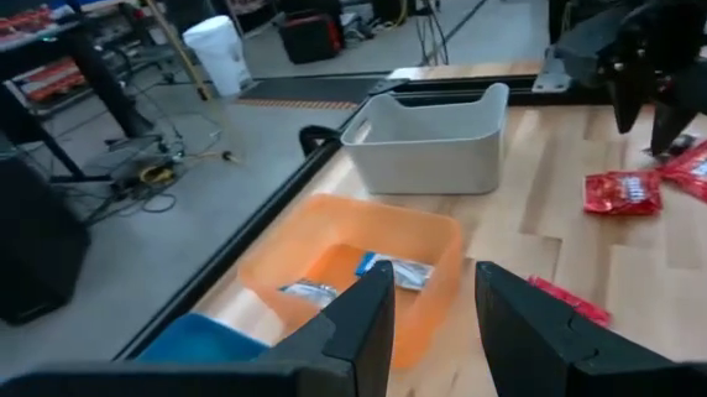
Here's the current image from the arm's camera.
### what depth is the red candy seen at (622,192) at
Use mm. Format: JSON
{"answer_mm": 409}

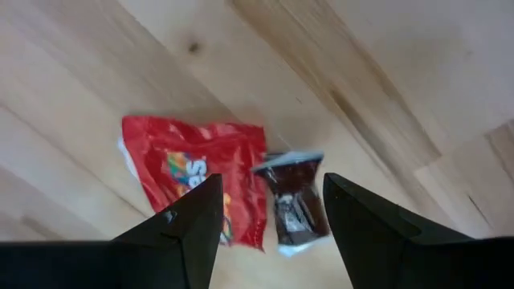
### what depth is the red candy at
Use mm. Format: JSON
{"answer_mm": 128}

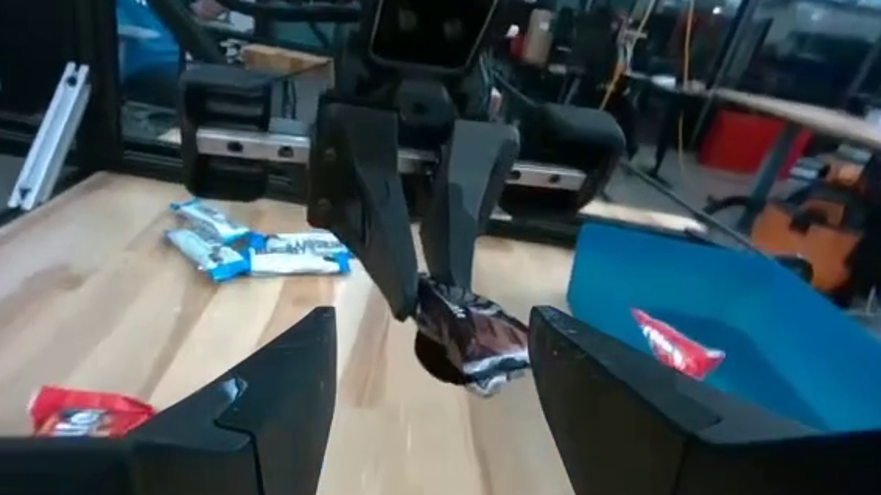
### what depth is the red candy seen at (70,413) at
Use mm. Format: JSON
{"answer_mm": 236}

